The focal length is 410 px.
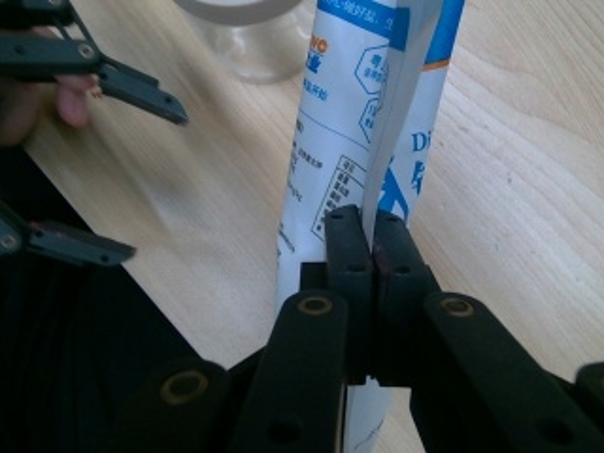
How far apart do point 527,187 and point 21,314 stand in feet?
1.18

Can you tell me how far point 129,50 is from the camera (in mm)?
256

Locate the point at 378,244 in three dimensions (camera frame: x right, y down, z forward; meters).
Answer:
(0.018, 0.004, 0.093)

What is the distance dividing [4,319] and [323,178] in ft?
0.95

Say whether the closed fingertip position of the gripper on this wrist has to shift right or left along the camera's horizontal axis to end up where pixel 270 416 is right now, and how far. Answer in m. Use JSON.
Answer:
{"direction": "left", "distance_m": 0.019}

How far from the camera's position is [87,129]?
25.8cm

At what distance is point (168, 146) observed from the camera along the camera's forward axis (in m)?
0.26

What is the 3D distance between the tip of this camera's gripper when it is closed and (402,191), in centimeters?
2.8

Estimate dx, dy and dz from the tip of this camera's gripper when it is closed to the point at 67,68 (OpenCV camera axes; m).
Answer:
(-0.111, -0.071, 0.060)

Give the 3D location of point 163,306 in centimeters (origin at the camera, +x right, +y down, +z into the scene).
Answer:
(-8.4, 4.9, 25.6)

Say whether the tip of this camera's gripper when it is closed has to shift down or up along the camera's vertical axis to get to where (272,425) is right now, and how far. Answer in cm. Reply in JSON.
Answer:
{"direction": "down", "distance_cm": 1.7}

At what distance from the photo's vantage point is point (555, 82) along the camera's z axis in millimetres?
241

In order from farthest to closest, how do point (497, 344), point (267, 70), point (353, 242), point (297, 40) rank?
point (267, 70), point (297, 40), point (353, 242), point (497, 344)

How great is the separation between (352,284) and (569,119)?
23.5 cm

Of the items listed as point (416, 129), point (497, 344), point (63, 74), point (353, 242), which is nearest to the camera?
point (497, 344)

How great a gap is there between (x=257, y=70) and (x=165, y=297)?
147mm

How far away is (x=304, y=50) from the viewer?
0.22 m

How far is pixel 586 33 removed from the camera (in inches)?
9.43

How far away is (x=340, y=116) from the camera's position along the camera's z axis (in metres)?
0.13

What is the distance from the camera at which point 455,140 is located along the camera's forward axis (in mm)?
245

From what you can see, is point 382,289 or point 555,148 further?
point 555,148

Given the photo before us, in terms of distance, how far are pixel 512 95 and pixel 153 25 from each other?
0.732ft

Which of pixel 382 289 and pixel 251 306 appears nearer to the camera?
pixel 382 289

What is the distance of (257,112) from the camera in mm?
251

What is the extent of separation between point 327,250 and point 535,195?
20.5cm

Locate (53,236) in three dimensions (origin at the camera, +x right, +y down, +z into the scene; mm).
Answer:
(-104, 4, 177)

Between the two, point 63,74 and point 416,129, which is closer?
point 416,129
